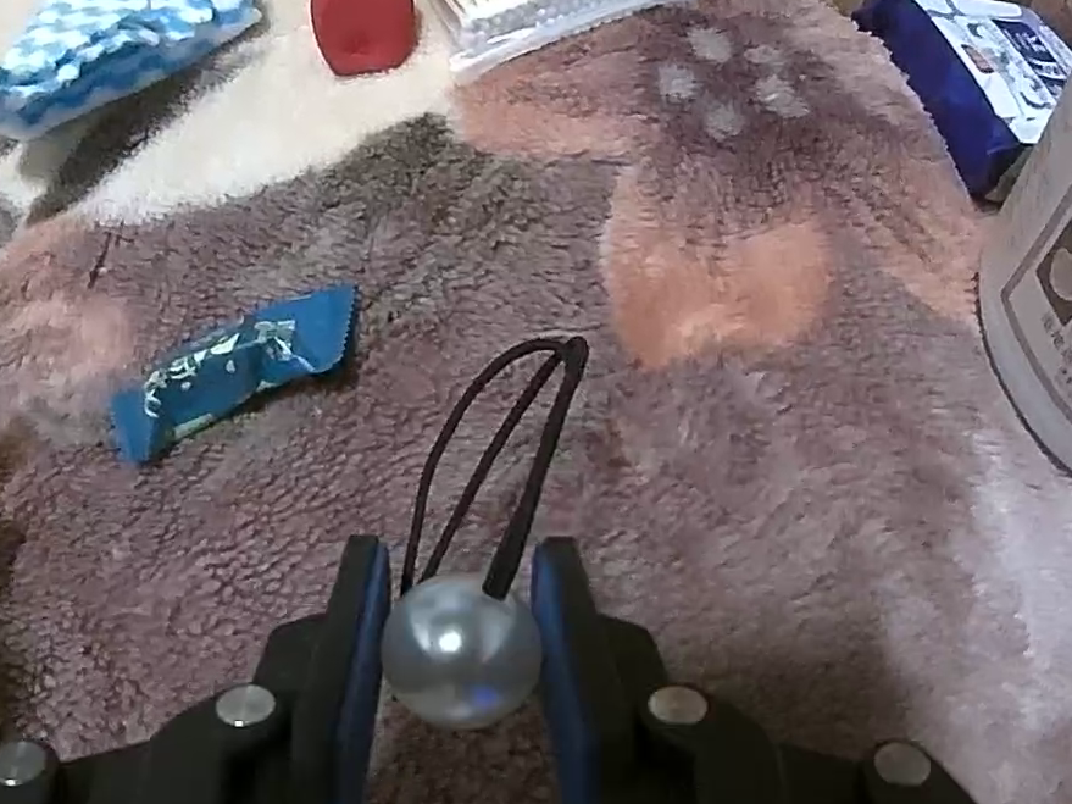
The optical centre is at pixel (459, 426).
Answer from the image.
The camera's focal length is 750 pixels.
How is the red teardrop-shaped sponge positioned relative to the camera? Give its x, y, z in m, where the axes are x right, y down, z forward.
(-0.031, -0.138, 0.243)
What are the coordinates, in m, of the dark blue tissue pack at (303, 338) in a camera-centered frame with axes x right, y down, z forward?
(-0.040, -0.013, 0.200)
